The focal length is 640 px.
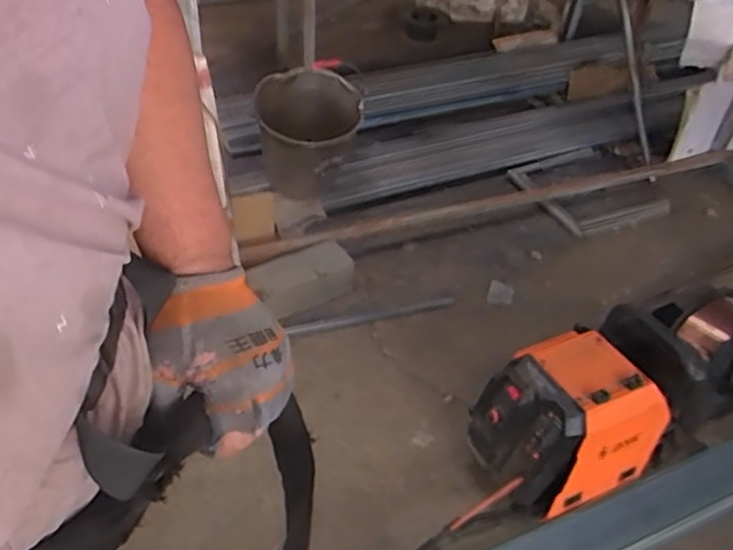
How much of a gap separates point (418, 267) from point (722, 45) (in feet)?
4.364

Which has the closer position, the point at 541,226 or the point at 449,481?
the point at 449,481

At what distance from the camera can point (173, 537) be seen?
1.284 meters

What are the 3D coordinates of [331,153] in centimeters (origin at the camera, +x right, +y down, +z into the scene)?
(-11.0, -36.8, 197.7)

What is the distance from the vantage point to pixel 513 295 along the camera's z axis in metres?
1.968

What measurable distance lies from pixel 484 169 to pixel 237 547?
1.687 meters

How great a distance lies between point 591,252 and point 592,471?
0.981 meters

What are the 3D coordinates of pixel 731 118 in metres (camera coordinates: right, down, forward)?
(1.194, -0.511, 2.268)

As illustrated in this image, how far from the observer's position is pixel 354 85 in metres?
2.031

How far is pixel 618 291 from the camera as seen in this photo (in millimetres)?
1881

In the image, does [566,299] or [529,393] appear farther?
[566,299]

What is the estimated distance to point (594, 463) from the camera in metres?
1.258

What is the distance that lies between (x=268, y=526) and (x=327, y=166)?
3.567ft

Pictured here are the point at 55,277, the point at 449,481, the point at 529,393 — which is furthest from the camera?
the point at 449,481

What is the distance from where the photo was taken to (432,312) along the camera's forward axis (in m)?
1.936

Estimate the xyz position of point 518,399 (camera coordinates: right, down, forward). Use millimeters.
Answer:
(290, 242, 1271)

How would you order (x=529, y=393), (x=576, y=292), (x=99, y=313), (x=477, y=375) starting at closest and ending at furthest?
(x=99, y=313) → (x=529, y=393) → (x=477, y=375) → (x=576, y=292)

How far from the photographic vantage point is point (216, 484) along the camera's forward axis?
1.380 m

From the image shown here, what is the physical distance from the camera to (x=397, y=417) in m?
1.606

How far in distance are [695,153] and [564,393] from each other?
1568 mm

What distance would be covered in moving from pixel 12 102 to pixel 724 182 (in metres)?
2.568

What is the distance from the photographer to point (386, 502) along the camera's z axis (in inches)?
56.10

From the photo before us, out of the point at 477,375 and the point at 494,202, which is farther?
the point at 494,202
